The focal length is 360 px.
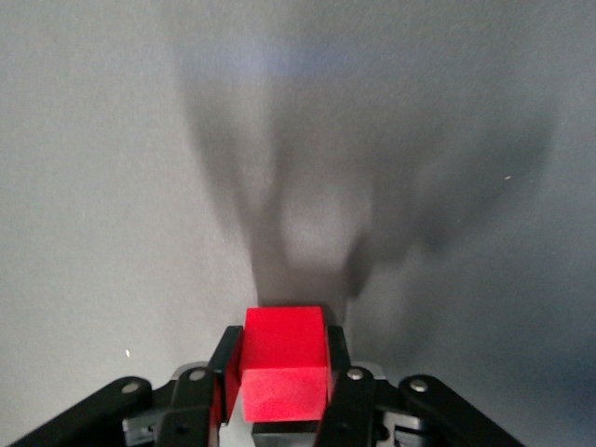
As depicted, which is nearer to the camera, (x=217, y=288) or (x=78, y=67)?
(x=78, y=67)

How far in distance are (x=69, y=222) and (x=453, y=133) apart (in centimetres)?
16.7

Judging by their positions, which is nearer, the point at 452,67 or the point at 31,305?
the point at 452,67

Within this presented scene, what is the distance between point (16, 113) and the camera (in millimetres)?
140

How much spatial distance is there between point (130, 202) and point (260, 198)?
0.057 m

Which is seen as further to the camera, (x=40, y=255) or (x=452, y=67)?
(x=40, y=255)

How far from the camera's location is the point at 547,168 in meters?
0.136

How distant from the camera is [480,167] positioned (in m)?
0.138

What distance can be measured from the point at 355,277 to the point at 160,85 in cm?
11.3

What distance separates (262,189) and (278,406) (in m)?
0.085

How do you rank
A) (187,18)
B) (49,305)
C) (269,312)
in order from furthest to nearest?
(49,305) → (269,312) → (187,18)

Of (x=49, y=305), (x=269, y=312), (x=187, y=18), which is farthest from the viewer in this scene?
(x=49, y=305)

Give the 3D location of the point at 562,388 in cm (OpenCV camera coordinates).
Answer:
(13.9, 8.7, 18.9)

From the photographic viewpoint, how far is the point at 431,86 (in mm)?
126

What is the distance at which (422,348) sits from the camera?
0.602ft

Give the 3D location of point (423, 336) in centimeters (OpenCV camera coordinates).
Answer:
(6.1, 5.6, 18.0)

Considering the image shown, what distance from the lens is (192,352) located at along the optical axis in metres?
0.196

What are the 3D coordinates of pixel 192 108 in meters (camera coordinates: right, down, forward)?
(-0.041, -0.044, 0.135)

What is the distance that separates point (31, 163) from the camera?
15.0 centimetres

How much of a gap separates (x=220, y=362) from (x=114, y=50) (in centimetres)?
11.8

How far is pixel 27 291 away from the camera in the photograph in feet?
0.600

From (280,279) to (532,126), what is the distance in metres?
0.119

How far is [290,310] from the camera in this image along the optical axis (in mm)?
157
